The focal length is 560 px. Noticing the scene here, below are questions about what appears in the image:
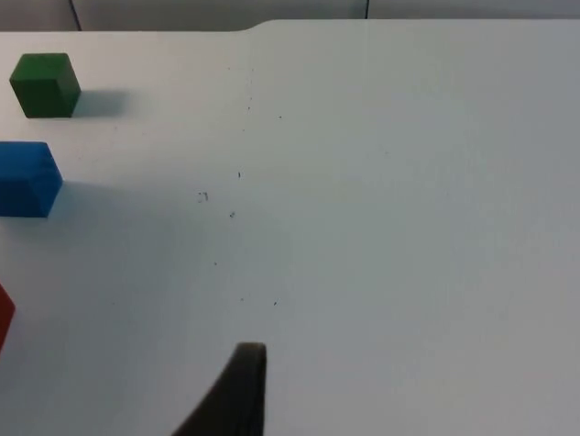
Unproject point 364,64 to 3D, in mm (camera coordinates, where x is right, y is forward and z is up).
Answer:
(91, 695, 188)

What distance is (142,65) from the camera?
698 mm

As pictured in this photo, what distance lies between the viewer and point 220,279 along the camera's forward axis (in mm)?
477

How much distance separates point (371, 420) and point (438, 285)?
0.443 feet

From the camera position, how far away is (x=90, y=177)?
0.564 metres

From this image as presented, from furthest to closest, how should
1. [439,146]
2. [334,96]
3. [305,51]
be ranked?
[305,51] → [334,96] → [439,146]

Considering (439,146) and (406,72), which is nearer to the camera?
(439,146)

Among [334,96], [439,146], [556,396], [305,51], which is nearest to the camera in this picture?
[556,396]

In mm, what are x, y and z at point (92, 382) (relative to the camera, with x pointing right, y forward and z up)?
(-147, 416, -122)

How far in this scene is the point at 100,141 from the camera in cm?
60.1

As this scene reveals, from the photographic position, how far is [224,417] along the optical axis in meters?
0.084

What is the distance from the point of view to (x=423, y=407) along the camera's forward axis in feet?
1.314

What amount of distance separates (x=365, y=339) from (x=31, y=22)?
27.16 inches

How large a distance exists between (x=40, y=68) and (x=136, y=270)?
27.3cm

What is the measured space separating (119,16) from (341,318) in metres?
0.591

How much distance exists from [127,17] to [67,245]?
0.440 m

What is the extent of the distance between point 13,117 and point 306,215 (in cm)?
35.8

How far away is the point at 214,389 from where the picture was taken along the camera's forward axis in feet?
0.299

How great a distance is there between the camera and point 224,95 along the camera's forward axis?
65.7 centimetres

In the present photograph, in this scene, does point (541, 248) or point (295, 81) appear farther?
point (295, 81)

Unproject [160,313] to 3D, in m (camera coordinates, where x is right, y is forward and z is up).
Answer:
(-0.106, 0.455, -0.078)

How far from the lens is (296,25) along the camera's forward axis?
29.91 inches

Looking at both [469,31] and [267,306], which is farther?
[469,31]
